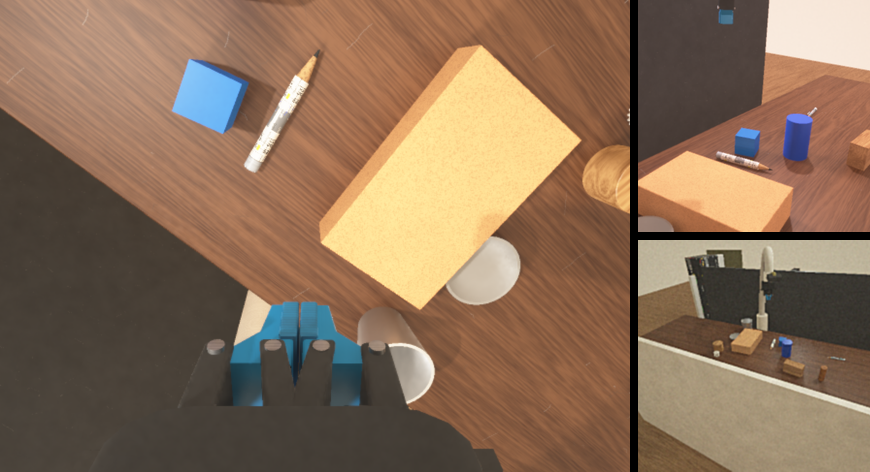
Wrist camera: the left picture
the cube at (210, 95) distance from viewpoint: 33 cm
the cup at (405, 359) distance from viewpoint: 45 cm
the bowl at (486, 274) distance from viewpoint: 44 cm
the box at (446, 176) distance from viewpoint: 35 cm
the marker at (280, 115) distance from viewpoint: 37 cm
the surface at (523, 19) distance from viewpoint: 35 cm
